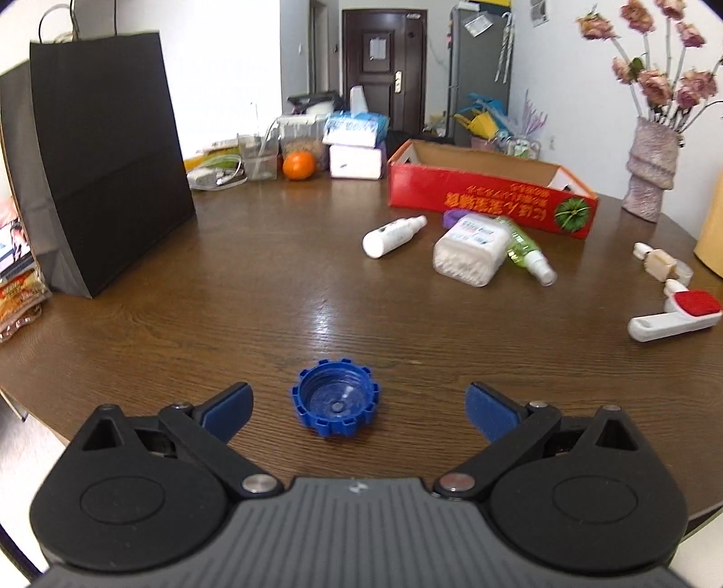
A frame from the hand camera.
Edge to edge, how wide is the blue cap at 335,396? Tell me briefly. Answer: Somewhere near 5.3 cm.
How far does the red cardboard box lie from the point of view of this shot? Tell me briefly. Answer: Roughly 45.9 cm from the viewpoint.
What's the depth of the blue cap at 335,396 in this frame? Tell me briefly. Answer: Looks like 21.8 cm.
